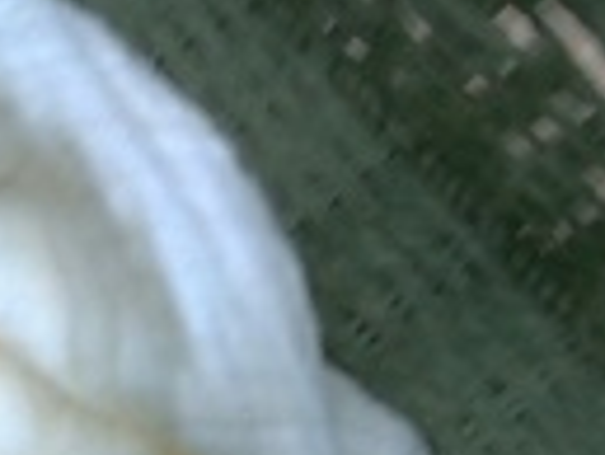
Measured from the camera, the farther of pixel (325,138) and pixel (222,204) is pixel (325,138).
Looking through the camera, pixel (321,218) is about 21.0 cm away.
Pixel (321,218) and pixel (260,382) sit about 6.9 cm from each other.
Pixel (358,82) and pixel (325,138) are 1.4 cm apart.
The distance between the lens and pixel (58,110) is 15.5 cm.
Between pixel (358,82) and pixel (260,382), the one that comes first in depth is pixel (260,382).
